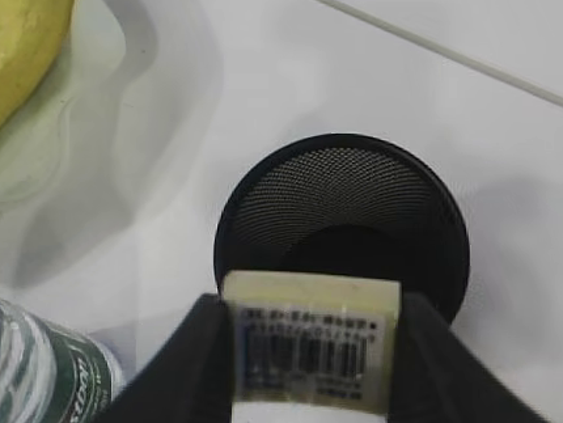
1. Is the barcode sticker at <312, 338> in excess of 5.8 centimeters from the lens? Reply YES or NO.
YES
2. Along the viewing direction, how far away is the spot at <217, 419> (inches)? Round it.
It's about 4 inches away.
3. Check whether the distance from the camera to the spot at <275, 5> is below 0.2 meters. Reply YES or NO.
NO
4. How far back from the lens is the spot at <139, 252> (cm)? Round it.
That's 33 centimeters.
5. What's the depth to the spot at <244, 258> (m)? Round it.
Roughly 0.25 meters.
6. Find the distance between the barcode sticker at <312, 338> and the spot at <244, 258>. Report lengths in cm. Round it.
Roughly 14 centimeters.
